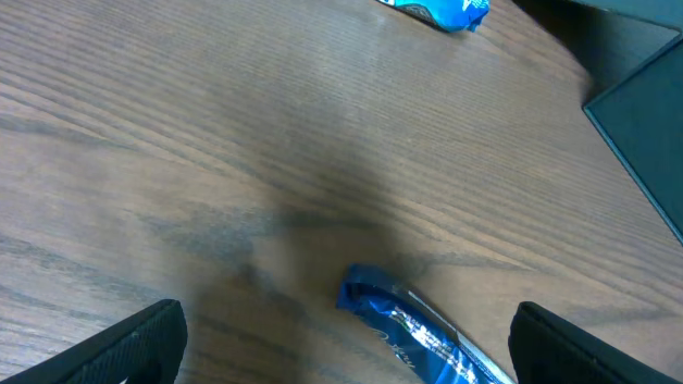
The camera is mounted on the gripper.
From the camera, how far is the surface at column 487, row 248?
About 22.6 cm.

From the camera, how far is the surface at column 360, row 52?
About 26.3 cm.

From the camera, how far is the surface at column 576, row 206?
About 25.6 cm.

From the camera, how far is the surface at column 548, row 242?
About 23.8 cm.

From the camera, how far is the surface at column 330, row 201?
About 21.3 cm.

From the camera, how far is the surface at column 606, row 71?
About 32.5 cm.

